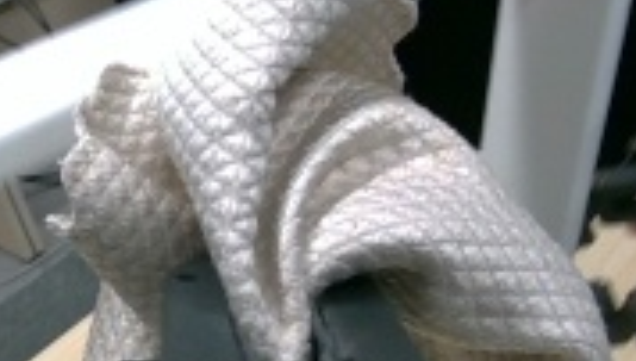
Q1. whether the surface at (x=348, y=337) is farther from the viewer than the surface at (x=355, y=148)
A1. no

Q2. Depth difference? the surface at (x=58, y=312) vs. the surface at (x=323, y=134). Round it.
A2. around 154 centimetres

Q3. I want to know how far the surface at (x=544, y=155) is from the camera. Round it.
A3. around 26 centimetres

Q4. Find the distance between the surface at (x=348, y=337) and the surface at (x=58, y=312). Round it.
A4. around 169 centimetres

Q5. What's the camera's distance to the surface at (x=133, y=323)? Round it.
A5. around 12 centimetres

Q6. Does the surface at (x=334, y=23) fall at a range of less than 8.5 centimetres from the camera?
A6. no

